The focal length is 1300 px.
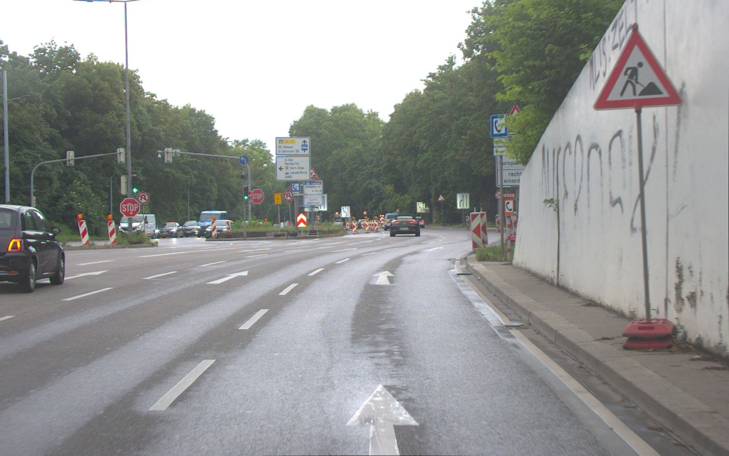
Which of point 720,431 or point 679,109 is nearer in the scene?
point 720,431

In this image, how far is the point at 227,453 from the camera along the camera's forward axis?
26.0 feet

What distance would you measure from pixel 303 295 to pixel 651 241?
8092 mm

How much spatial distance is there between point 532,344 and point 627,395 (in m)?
3.81

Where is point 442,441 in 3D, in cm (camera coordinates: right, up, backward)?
(52, -138, -832)

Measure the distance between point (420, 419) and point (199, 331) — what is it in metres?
6.48

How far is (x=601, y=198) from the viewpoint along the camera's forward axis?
17530 mm

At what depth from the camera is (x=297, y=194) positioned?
72.3 metres

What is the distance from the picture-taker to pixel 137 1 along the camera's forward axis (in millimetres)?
59876

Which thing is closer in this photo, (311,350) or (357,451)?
(357,451)

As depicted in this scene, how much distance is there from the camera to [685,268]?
12643 millimetres

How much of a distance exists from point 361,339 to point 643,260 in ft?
10.8

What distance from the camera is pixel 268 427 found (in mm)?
8835

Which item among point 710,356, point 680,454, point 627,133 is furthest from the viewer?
point 627,133

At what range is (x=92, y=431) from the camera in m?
8.66

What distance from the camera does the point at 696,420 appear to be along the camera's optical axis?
8.30m

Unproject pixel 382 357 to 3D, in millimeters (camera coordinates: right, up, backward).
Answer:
(200, -1295, -12668)

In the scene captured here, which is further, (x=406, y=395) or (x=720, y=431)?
(x=406, y=395)

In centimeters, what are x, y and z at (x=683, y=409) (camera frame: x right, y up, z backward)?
(215, -124, -870)

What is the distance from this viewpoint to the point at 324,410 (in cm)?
950

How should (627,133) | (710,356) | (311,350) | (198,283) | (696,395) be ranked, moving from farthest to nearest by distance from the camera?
(198,283)
(627,133)
(311,350)
(710,356)
(696,395)

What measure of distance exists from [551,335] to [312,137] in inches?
2538

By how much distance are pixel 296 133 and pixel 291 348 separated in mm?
65823
